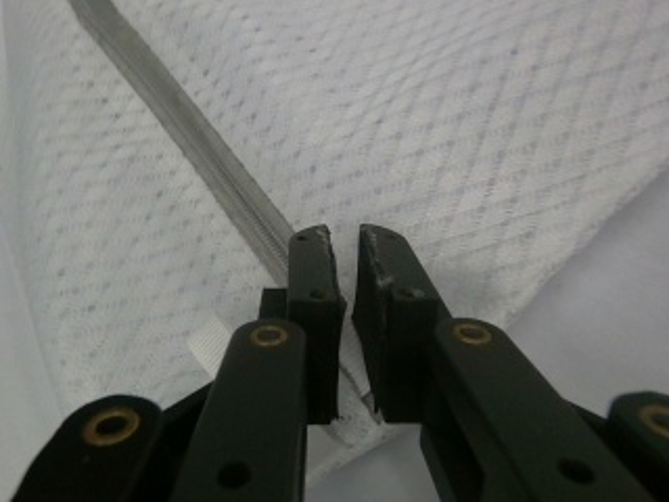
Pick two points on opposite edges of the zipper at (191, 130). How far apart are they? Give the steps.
Real size ≈ 1.1 cm
Edge pixels: (175, 143), (205, 120)
Size in the image = √((205 − 175)² + (143 − 120)²) = 38 px
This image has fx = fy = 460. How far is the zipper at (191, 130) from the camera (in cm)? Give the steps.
Distance from the camera = focal length × real size / size in the image = 460 × 1.1 / 38 = 13.3 cm
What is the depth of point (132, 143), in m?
0.131
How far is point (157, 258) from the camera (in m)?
0.111
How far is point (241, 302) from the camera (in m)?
0.102
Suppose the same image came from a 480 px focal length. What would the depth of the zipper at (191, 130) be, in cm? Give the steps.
Distance from the camera = focal length × real size / size in the image = 480 × 1.1 / 38 = 13.9 cm
